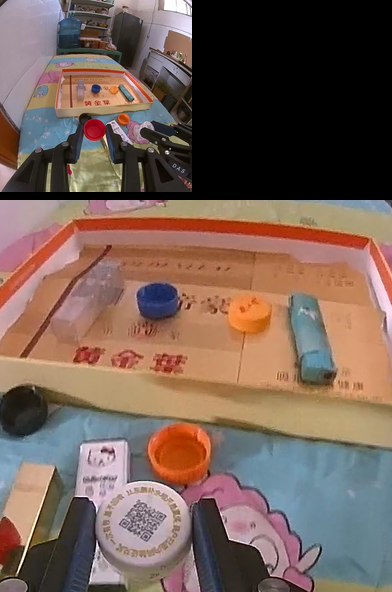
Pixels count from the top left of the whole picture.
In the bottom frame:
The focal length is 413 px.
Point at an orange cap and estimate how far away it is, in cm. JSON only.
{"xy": [179, 452], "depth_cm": 20.7}
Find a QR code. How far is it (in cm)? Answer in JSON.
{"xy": [143, 530], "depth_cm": 11.7}
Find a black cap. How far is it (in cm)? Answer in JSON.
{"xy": [21, 408], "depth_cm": 23.1}
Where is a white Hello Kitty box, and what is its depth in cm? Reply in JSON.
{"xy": [103, 467], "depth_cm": 19.7}
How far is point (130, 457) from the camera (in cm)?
21.2
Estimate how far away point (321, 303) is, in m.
0.290
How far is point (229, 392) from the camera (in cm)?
20.2
